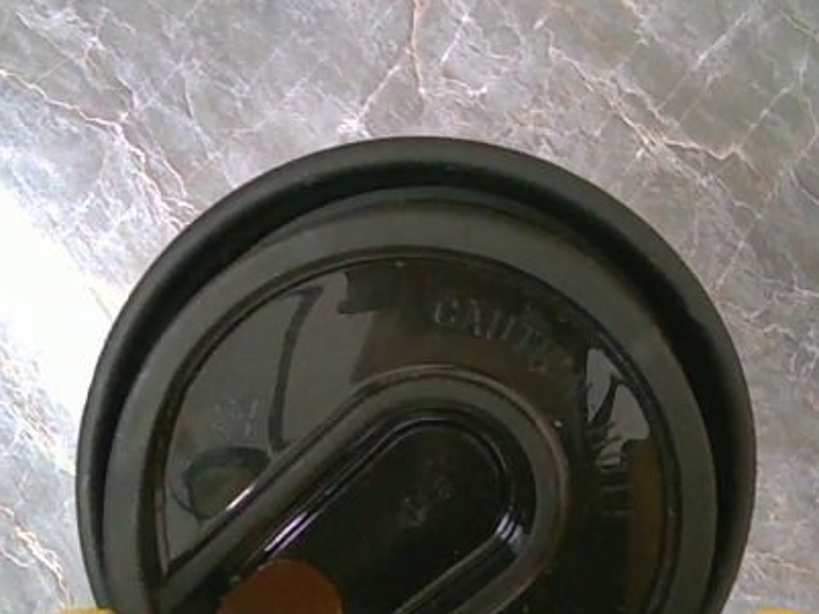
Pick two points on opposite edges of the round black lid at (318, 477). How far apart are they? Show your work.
True size ~ 8.2 cm
Edges: (80, 477), (750, 477)
Size in pixels = 750 - 80 = 670 px
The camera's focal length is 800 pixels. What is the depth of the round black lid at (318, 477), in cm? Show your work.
Depth = focal length * true size / size in pixels = 800 * 8.2 / 670 = 9.8 cm
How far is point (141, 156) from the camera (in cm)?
20.9
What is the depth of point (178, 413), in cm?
9.5
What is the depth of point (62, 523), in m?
0.219
